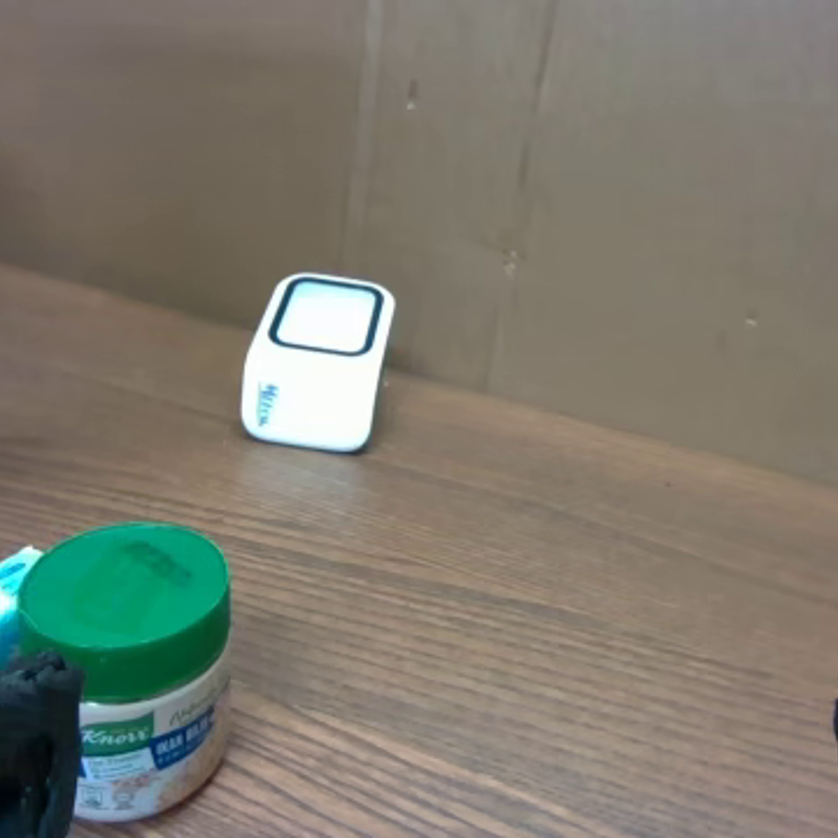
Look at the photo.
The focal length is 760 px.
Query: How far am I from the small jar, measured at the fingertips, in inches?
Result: 7.7 inches
